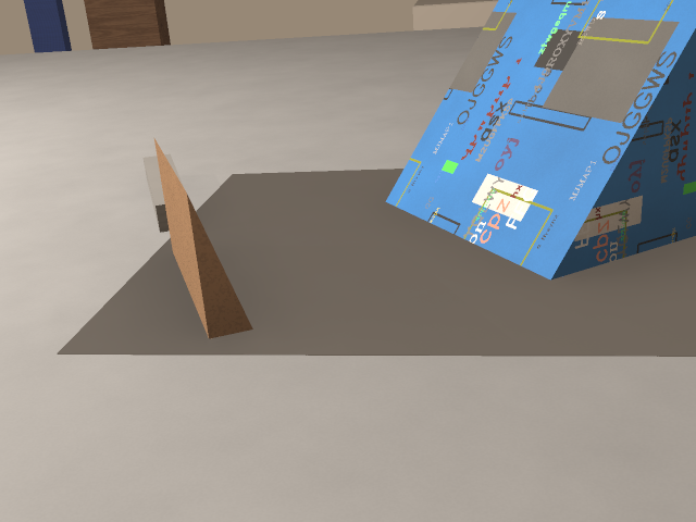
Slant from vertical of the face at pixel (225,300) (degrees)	0
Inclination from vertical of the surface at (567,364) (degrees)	90
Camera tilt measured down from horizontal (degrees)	22
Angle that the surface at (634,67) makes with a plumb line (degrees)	38
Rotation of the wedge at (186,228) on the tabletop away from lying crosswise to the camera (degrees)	71
